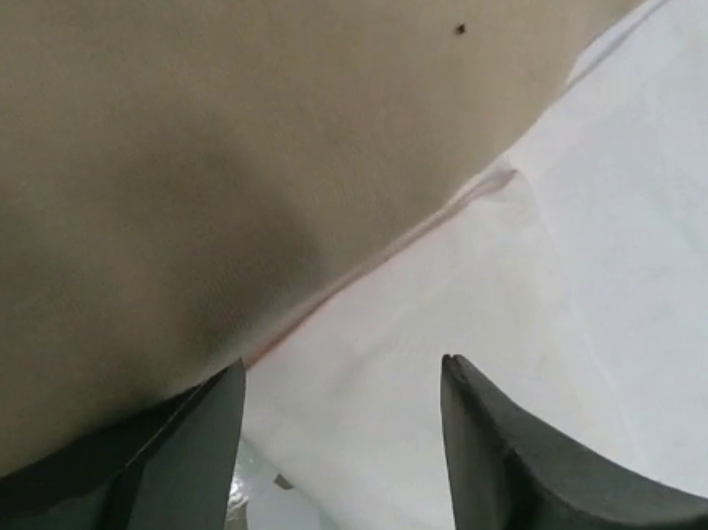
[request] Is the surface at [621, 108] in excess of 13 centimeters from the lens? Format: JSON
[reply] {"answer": true}
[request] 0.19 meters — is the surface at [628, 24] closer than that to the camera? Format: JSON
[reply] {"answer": false}
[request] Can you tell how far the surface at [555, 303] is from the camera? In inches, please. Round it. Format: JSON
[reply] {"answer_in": 10}
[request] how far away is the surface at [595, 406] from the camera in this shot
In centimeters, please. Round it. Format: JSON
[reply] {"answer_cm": 27}
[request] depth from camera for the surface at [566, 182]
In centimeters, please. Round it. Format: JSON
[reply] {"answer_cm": 24}
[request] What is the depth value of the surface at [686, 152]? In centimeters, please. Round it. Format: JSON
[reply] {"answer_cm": 26}
